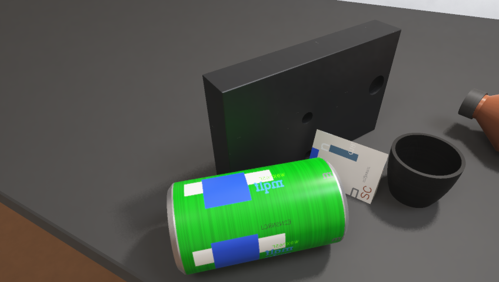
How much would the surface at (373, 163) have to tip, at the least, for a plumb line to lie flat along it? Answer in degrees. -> 20°.
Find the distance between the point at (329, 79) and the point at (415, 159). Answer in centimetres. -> 11.5 cm.
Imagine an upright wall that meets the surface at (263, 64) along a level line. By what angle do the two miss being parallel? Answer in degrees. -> 90°.
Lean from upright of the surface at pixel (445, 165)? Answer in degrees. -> 8°.
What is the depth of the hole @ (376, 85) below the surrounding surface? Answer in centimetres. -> 0.6 cm.
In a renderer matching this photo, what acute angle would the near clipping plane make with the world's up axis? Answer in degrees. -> 40°.
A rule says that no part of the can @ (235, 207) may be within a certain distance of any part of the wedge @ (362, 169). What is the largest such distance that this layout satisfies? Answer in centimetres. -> 2.7 cm.
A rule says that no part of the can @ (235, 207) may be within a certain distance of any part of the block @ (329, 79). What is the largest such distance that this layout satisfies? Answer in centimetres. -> 0.9 cm.
